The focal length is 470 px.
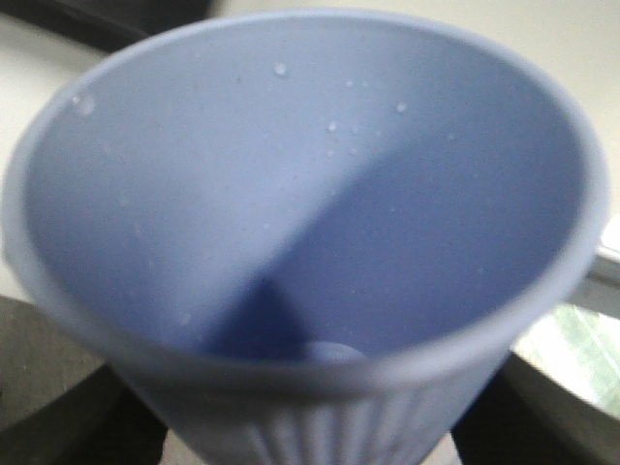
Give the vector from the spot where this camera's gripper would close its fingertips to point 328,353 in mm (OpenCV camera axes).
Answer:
(4, 10, 35)

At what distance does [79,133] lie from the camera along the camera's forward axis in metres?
0.083

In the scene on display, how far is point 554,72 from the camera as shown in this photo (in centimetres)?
39.6

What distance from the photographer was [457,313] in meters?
0.107

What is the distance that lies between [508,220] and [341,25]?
50 millimetres

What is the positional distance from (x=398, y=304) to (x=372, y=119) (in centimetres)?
5.4

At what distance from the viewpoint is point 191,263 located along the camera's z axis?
0.115 metres

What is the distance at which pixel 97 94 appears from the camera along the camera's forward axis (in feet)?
0.281

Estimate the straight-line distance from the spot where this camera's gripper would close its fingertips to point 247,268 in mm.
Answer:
30

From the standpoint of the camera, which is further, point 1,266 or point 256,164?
point 1,266

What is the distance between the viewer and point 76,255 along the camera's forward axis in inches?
3.07

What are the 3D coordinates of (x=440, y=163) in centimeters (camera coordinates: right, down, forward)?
(2.7, -1.3, 10.0)

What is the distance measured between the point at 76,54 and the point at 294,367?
16.55 inches

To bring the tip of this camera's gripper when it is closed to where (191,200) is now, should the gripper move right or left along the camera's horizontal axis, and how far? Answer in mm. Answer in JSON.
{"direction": "left", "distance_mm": 29}

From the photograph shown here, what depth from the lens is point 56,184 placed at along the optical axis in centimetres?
7.6

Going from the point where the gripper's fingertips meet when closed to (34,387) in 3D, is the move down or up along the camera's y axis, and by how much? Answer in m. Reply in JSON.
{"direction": "down", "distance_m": 0.118}

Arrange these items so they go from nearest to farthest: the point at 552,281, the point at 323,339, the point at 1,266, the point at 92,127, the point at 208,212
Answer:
the point at 552,281 < the point at 92,127 < the point at 208,212 < the point at 323,339 < the point at 1,266

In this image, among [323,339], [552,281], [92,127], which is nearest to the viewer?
[552,281]

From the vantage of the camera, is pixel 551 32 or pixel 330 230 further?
pixel 551 32

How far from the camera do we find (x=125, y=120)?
0.091 m

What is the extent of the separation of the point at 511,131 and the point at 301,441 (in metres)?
0.059

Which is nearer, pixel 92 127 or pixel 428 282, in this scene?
pixel 92 127

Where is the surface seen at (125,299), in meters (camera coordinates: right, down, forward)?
(-0.037, 0.015, 0.093)

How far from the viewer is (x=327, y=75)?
0.335 ft

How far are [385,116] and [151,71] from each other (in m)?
0.049

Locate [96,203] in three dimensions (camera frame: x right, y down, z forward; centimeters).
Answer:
(-3.9, -0.3, 8.6)
